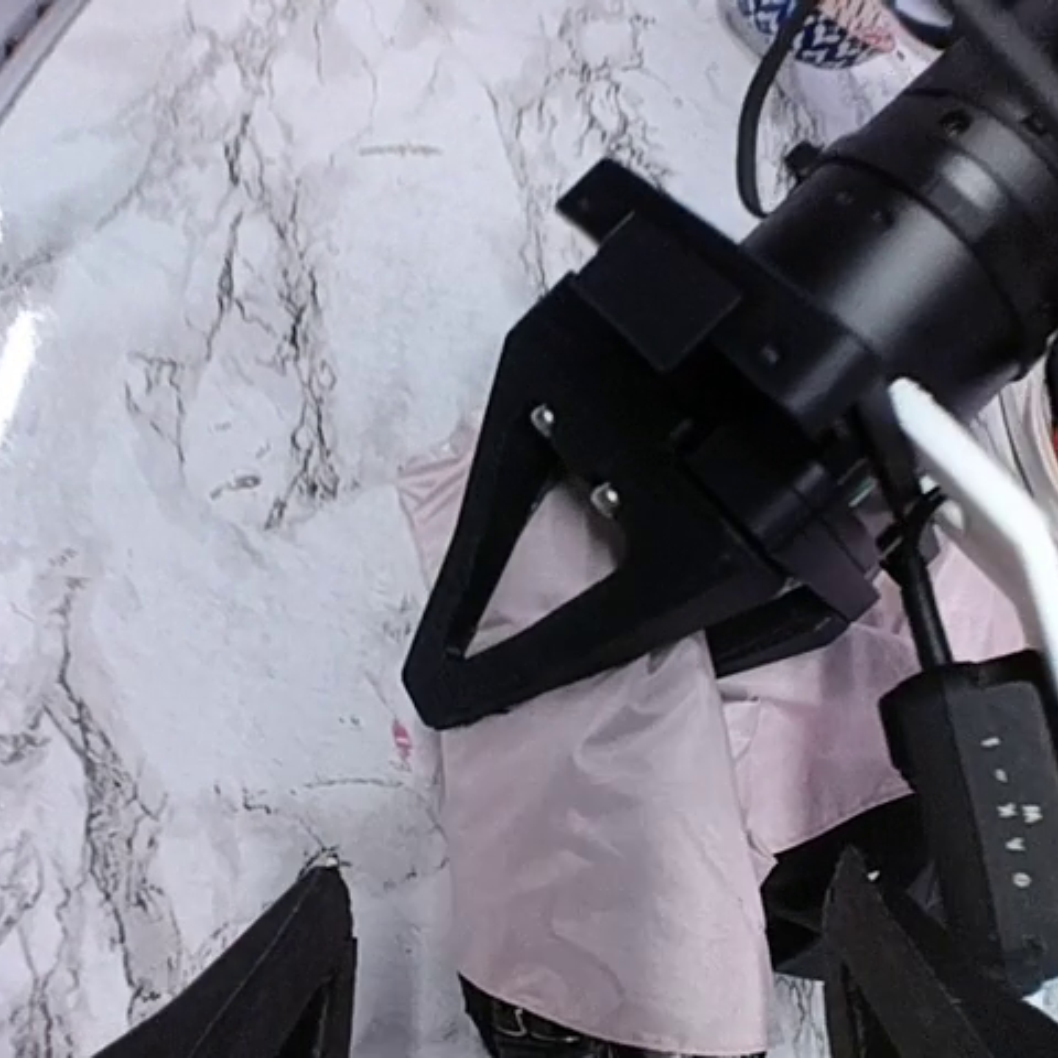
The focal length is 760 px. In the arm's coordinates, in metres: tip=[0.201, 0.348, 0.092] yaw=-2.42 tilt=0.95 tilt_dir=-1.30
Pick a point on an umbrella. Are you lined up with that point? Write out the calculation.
Umbrella: pixel (600, 860)
Going straight down, the gripper lands at: (401, 865)
Offset right in the image ≈ 0.017 m
Offset up in the image ≈ 0.005 m
Image right, in the arm's axes = (cos(yaw), sin(yaw)) = (cos(-2.42), sin(-2.42)) = (-0.751, -0.661)
Image up, in the arm's axes = (-sin(yaw), cos(yaw)) = (0.661, -0.751)
Move = offset right · image right + offset up · image up = 0.017 · (-0.751, -0.661) + 0.005 · (0.661, -0.751) = (-0.009, -0.015) m
Target = tip + move = (0.201, 0.348) + (-0.009, -0.015) = (0.192, 0.333) m
Length of the move = √((-0.009)² + (-0.015)²) = 0.017 m
Lined up (within 0.02 m)? 0.017 < 0.02, so yes
